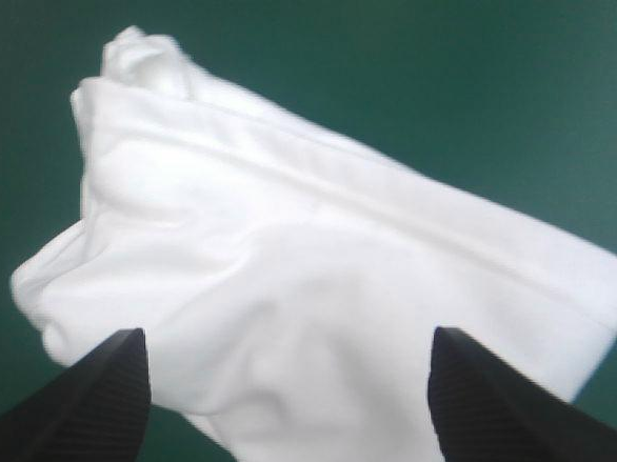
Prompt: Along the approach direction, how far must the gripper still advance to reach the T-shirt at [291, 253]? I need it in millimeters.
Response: Around 129 millimeters to go.

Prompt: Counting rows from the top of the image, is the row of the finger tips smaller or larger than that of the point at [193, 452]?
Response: The row number is smaller for the finger tips.

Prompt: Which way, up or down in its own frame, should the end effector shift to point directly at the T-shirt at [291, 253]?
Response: You'd move down.

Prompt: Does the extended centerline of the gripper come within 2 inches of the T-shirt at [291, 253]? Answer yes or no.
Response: Yes.

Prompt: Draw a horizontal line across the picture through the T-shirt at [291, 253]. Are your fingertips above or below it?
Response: The fingertips appear below the T-shirt at [291, 253] in the picture.

